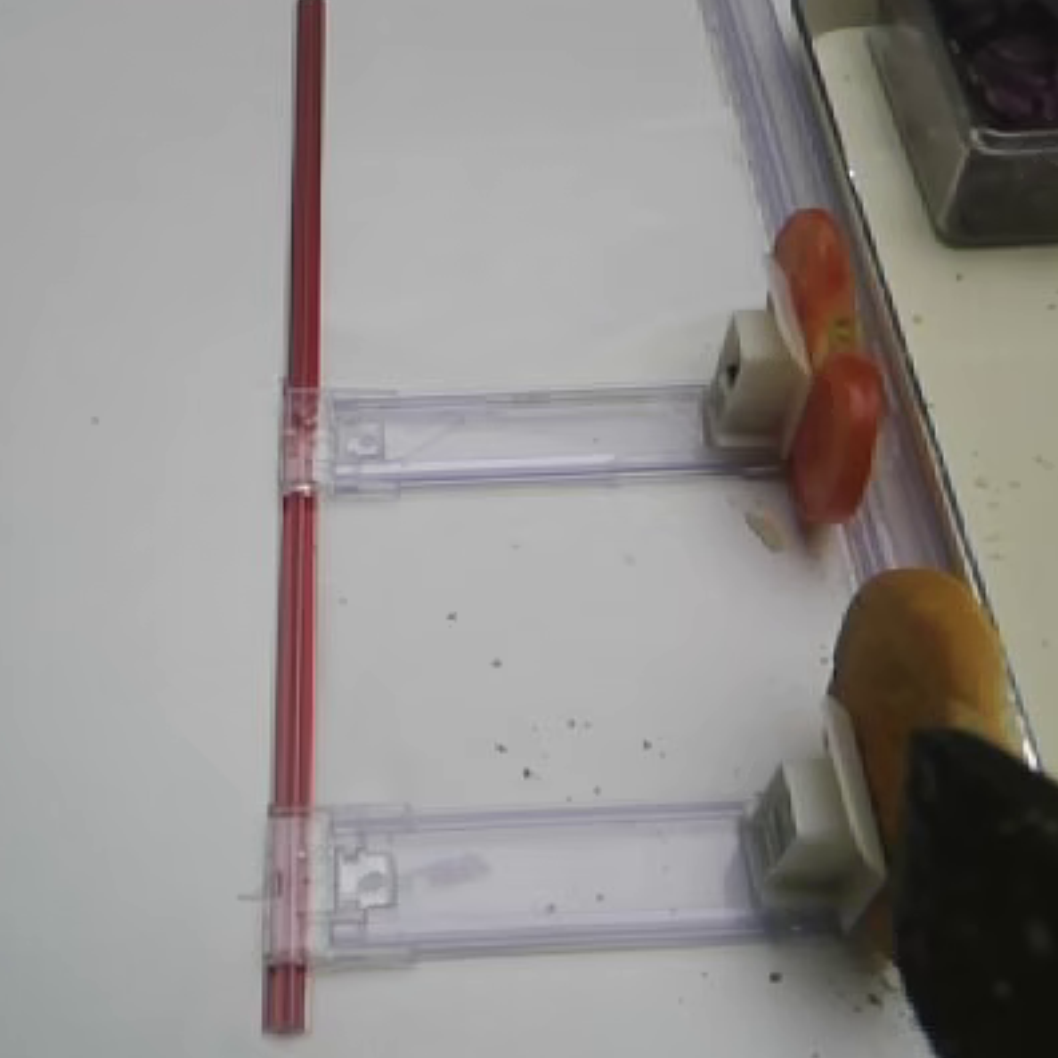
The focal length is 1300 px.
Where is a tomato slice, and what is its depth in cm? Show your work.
Location: (834, 439)
Endpoints: (820, 522), (848, 353)
Span in the image = √((848 − 820)² + (522 − 353)²) = 171 px
True span ≈ 4.6 cm
Depth = focal length × true span ÷ span in the image = 1300 × 4.6 ÷ 171 = 35.0 cm
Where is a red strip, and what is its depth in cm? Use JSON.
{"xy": [295, 682], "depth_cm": 36.3}
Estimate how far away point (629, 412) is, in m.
0.412
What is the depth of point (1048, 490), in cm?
39.1
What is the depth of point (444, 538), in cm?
38.8
